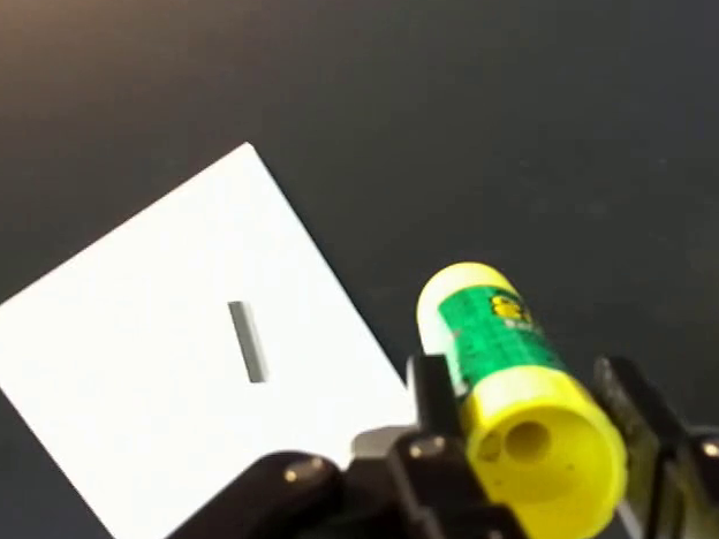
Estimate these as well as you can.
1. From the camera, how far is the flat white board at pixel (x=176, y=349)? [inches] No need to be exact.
19in
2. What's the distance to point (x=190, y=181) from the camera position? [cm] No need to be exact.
45cm
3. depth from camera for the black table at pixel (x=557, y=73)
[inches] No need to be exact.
16in
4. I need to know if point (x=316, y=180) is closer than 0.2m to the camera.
no
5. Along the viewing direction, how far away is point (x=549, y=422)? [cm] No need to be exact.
15cm
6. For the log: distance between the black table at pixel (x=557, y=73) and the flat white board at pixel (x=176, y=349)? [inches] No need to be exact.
10in
